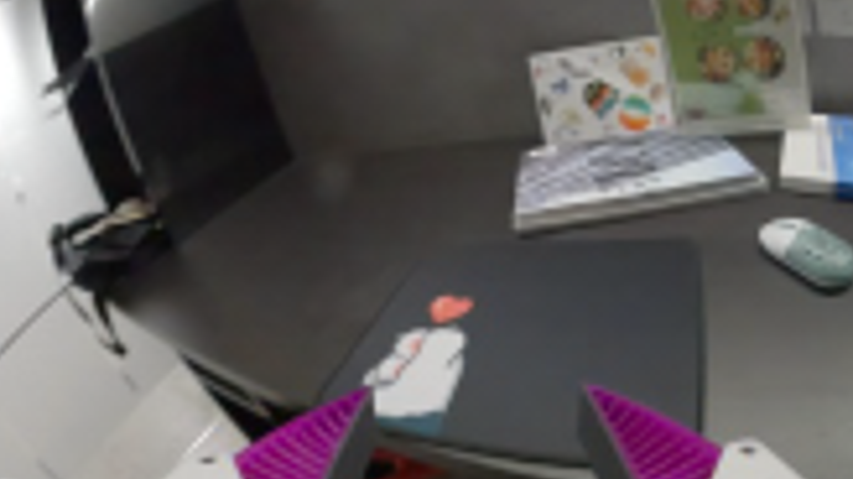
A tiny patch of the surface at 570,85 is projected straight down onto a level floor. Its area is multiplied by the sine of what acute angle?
16°.
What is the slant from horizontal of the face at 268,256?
0°.
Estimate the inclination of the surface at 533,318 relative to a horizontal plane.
1°.
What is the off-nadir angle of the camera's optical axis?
63°.
